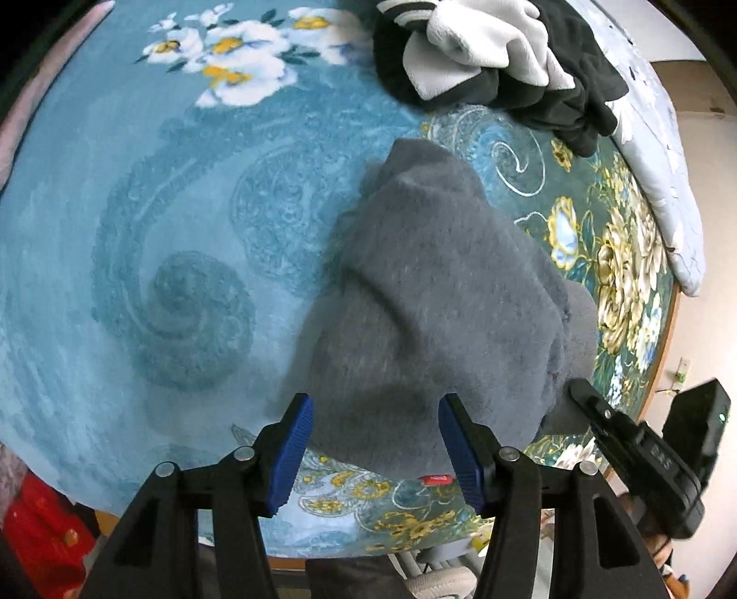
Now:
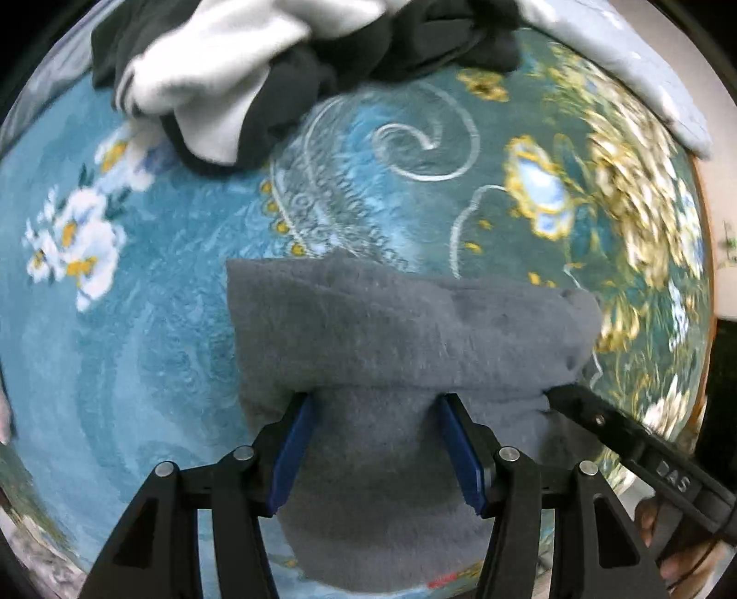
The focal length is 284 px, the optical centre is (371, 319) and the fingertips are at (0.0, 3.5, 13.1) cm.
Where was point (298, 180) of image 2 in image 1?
[445, 137]
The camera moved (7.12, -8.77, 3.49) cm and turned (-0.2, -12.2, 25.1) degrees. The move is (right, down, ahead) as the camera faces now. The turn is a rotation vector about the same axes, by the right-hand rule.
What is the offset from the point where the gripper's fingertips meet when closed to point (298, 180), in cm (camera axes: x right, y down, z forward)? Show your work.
Match in image 1: (445, 137)
Lens distortion: significant, but it mostly cancels in the depth
With the camera's turn undone = (445, 137) rotated by (0.2, 12.2, -25.1) degrees = (420, 98)
Shift in x = 420 - 298 = 122 px
Pixels from centre = 420 - 371 = 49 px
Depth = (focal length * move right - pixels from centre * move ahead) / shift = (284 * 7.12 - 49 * 3.49) / 122 = (2022.08 - 171.01) / 122 = 1851.07 / 122 = 15.2 cm
Right of the camera ~ -4.4 cm
Down from the camera ~ -8.3 cm
From the fingertips = (right, down, depth) - fingertips = (-4.4, -8.3, 15.2) - (0.0, 3.5, 13.1) = (-4.4, -11.8, 2.1) cm
Between the fingers? no
